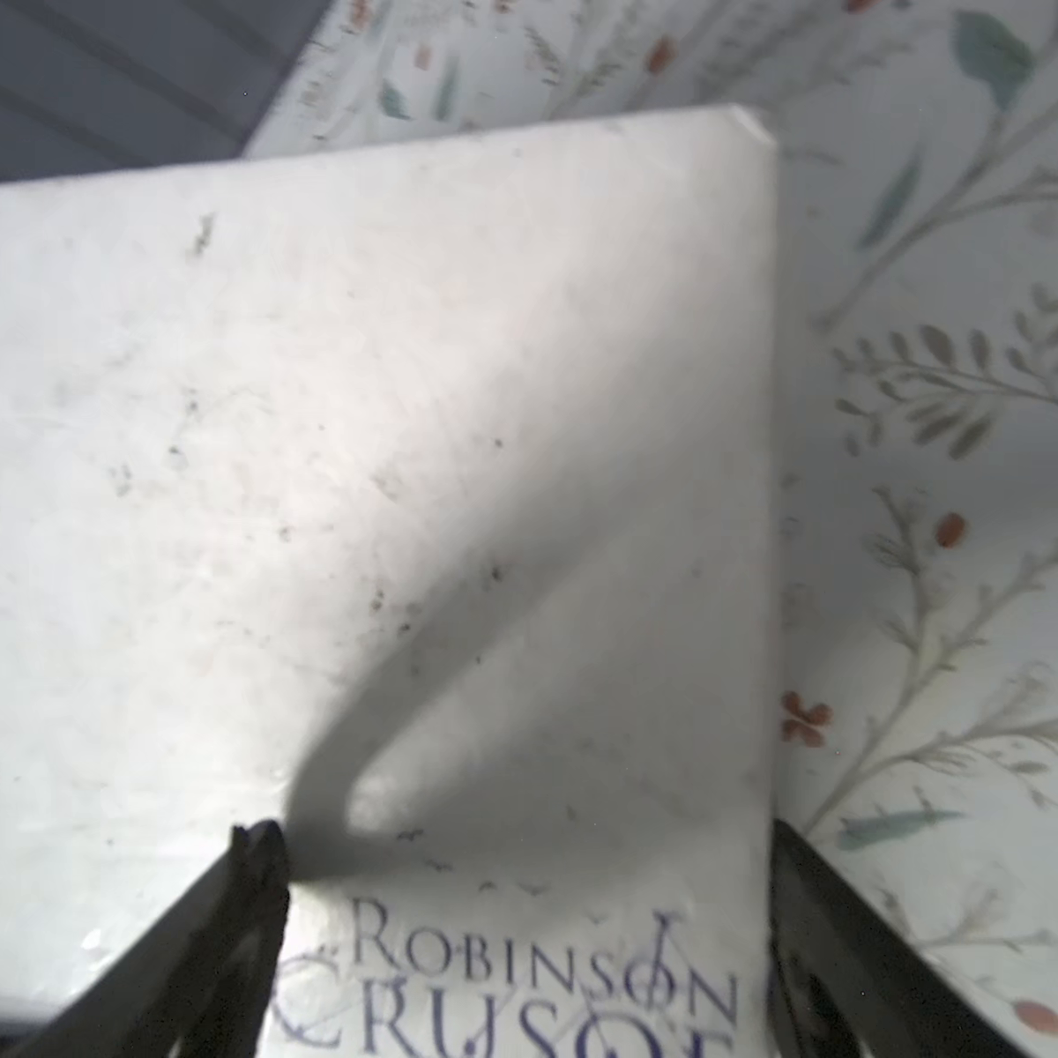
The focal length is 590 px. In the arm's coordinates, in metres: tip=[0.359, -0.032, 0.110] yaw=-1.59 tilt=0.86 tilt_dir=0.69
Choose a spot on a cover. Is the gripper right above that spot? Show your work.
Cover: at (301, 459)
Spot straight below the gripper: (515, 853)
Error right in the picture ≈ -0.017 m
Error up in the picture ≈ 0.057 m
Picture right, in the arm's axes = (cos(yaw), sin(yaw)) = (cos(-1.59), sin(-1.59)) = (-0.019, -1.000)
Picture up, in the arm's axes = (-sin(yaw), cos(yaw)) = (1.000, -0.019)
Move = error right * picture right + error up * picture up = -0.017 * (-0.019, -1.000) + 0.057 * (1.000, -0.019) = (0.057, 0.016) m
Goal = tip + move = (0.359, -0.032) + (0.057, 0.016) = (0.416, -0.016) m
Length of the move = sqrt(0.057^2 + 0.016^2) = 0.059 m
Lined up (within 0.02 m)? 0.059 >= 0.02, so no
